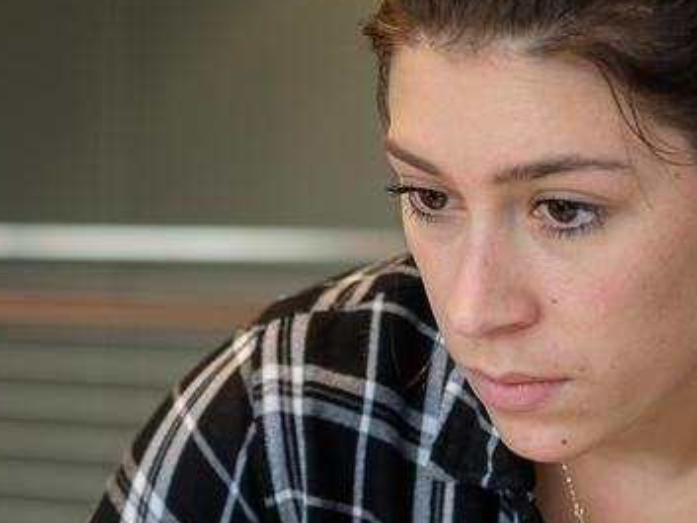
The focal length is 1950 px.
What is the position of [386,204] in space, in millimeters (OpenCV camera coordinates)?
(54, -83, 2846)

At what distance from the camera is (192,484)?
1161 mm

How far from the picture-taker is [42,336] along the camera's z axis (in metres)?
3.83

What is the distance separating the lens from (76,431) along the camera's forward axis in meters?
3.81

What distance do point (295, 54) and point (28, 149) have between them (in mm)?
866

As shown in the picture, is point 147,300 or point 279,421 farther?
point 147,300

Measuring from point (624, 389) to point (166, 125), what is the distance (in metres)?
2.28

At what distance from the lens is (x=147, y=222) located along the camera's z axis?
3.36 meters

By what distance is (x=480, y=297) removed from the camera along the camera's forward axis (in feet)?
3.09

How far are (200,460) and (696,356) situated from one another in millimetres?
316

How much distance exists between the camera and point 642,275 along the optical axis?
37.9 inches

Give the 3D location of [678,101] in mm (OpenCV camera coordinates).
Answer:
(160, -77, 959)

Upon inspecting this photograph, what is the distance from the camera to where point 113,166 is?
3.35 m

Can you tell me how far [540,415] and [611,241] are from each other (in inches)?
3.8

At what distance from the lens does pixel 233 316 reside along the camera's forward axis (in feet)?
10.1

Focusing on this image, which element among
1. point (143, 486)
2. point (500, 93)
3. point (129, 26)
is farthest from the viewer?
point (129, 26)

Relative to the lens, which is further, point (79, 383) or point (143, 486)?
point (79, 383)

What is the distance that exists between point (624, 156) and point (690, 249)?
0.07 meters

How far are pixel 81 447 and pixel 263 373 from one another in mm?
2682

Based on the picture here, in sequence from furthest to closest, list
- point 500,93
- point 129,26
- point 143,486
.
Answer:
point 129,26, point 143,486, point 500,93

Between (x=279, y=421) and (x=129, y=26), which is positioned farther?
(x=129, y=26)

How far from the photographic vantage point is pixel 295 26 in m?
2.87

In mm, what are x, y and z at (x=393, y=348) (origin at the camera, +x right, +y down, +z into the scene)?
(28, 54, 1201)
